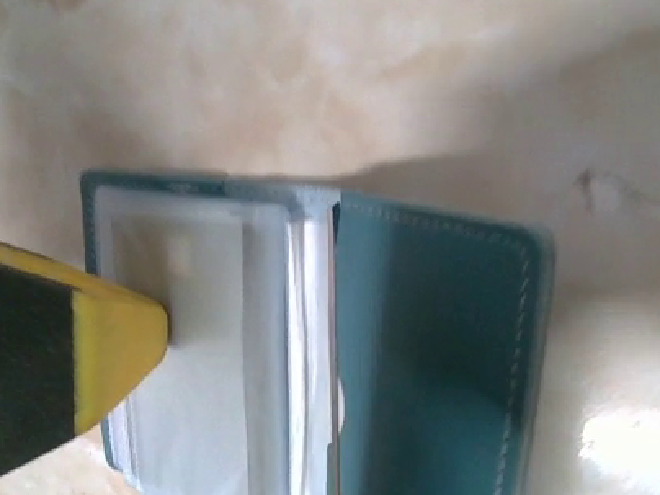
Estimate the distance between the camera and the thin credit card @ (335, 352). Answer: 15.2 centimetres
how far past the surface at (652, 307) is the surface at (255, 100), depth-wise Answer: 4.3 centimetres
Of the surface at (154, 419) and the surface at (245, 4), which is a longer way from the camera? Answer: the surface at (154, 419)
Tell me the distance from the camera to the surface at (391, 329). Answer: 14.5 centimetres
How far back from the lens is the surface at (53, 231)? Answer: 22.3 centimetres
